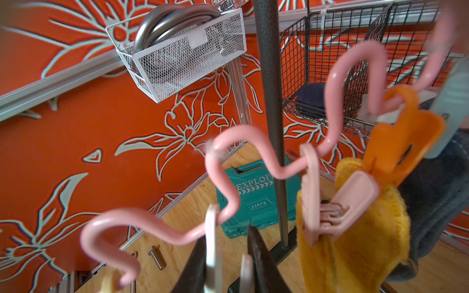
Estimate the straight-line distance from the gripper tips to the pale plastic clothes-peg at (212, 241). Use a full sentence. The straight-line distance between the gripper tips and the pale plastic clothes-peg at (212, 241) is 2.1 centimeters.
